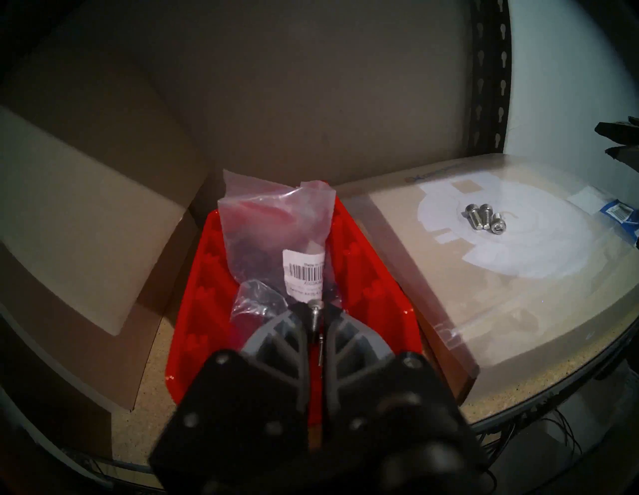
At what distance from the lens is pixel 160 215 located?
163mm

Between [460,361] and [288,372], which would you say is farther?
[460,361]

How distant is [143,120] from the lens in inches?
7.47

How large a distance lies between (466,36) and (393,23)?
0.106 metres

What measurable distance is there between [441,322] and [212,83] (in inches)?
12.96

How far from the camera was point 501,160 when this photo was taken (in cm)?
25.0

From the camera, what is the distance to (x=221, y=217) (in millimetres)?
130

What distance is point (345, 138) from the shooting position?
1.065ft

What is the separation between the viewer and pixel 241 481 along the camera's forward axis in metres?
0.039

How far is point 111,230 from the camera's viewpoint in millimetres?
119

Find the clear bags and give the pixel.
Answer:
[273,220]

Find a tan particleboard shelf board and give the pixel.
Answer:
[149,388]

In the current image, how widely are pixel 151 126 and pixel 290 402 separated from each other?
0.818 ft

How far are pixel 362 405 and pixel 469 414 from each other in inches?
4.03

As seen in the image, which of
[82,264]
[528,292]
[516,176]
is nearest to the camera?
[82,264]

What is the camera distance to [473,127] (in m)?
0.324

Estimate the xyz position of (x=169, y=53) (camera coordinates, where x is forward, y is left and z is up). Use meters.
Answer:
(0.230, 0.171, 0.222)

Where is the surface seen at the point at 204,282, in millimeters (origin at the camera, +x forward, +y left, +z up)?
(138, 66, -21)

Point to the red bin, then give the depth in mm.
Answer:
[371, 276], 117 mm

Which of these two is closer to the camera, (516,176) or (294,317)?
(294,317)

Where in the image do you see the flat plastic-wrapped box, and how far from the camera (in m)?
(432, 276), 0.140 m
